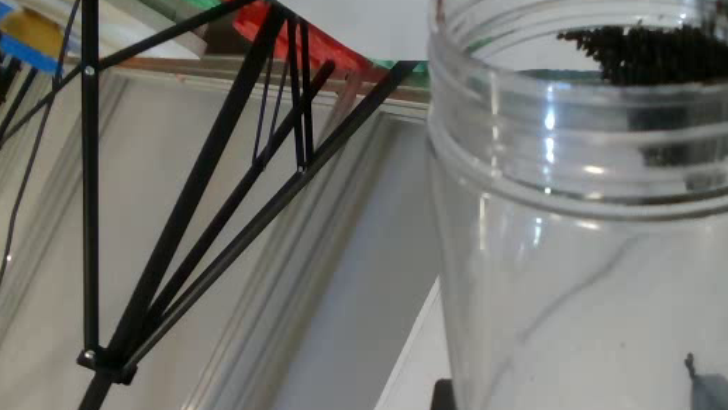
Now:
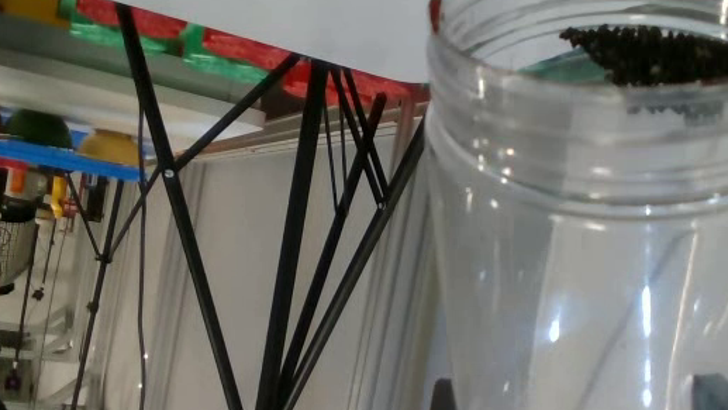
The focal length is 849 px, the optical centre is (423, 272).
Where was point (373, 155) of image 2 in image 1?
[307, 118]
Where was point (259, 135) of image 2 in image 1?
[193, 66]
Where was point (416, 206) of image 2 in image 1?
[337, 179]
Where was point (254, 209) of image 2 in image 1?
[167, 138]
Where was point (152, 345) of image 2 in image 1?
[19, 248]
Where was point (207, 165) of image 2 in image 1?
[130, 81]
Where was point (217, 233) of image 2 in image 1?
[122, 151]
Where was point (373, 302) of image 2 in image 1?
[265, 264]
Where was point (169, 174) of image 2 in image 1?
[90, 71]
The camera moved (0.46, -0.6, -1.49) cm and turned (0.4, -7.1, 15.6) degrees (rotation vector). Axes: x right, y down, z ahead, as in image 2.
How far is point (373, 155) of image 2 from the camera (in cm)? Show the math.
In image 1: (307, 118)
Lens distortion: small
With the camera's turn undone = (307, 118) rotated by (-0.4, 7.1, -15.6) degrees = (376, 148)
Disparity in y = 148 - 155 = -7 px, too small to triangulate
Depth by eye ~ 89.7 cm
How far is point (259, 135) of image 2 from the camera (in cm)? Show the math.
In image 1: (193, 66)
Lens distortion: small
With the camera's turn undone = (193, 66) rotated by (-0.4, 7.1, -15.6) degrees = (258, 131)
Disparity in y = 131 - 135 = -4 px, too small to triangulate
Depth by eye ~ 189.4 cm
